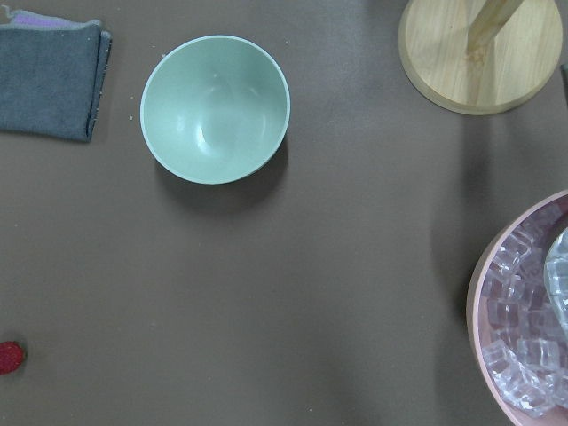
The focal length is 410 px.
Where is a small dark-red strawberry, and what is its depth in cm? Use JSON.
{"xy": [12, 355], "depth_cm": 39.6}
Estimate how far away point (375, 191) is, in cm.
39.4
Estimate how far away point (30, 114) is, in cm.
42.6
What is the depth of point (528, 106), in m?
0.39
